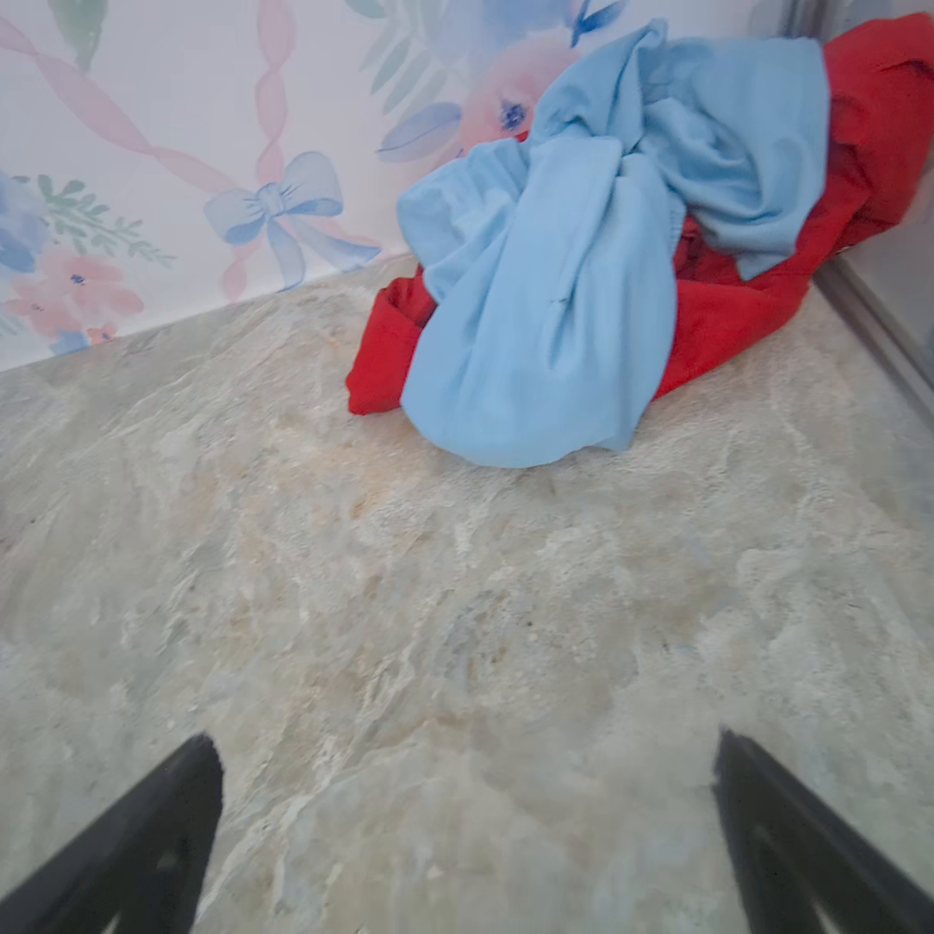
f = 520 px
To aim the arm at the light blue cloth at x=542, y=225, jog it 2.0 inches to the right and 2.5 inches up.
Counting only the direction the gripper points, the light blue cloth is ahead of the jaw tips by 13.2 inches.
